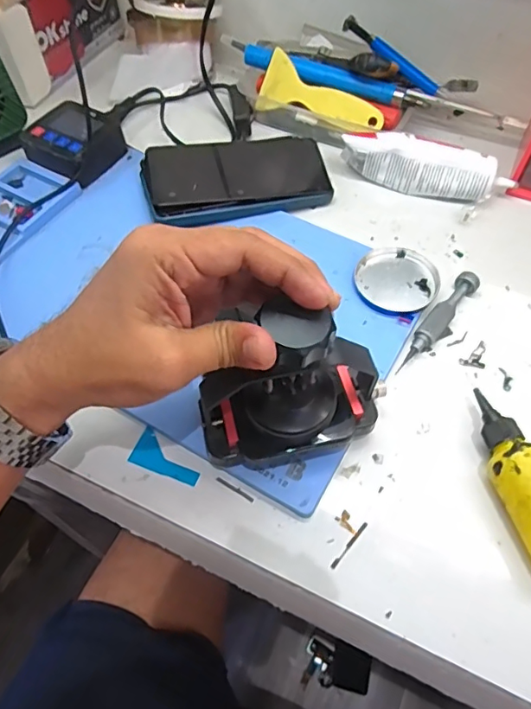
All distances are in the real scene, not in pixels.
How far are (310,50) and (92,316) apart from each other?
42.8cm

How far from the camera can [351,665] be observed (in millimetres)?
928

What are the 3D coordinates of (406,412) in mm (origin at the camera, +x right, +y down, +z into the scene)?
(96, 40, 355)

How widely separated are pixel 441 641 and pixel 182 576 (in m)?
0.277

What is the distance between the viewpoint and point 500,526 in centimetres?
31.2

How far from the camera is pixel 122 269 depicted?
234 millimetres

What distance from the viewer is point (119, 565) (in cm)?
48.9

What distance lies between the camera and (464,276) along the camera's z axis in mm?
404

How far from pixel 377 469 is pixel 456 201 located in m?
0.267

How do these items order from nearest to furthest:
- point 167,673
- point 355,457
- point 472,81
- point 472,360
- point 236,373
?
point 236,373
point 355,457
point 472,360
point 167,673
point 472,81

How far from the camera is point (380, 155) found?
456 mm

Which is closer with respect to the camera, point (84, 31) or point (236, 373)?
point (236, 373)

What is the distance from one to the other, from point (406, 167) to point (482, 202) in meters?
0.073

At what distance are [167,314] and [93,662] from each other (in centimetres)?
35.3

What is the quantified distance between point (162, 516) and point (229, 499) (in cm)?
4.3

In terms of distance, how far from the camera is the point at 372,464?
33.5 cm

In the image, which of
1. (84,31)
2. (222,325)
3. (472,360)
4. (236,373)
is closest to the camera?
(222,325)

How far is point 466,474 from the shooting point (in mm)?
332

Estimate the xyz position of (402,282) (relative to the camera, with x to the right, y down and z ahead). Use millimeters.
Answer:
(107, -56, 404)

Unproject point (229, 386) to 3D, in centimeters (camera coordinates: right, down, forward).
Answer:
(-2.0, 1.8, 29.5)

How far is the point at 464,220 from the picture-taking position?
451mm

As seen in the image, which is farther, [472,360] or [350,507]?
[472,360]

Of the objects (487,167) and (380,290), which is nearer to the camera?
(380,290)
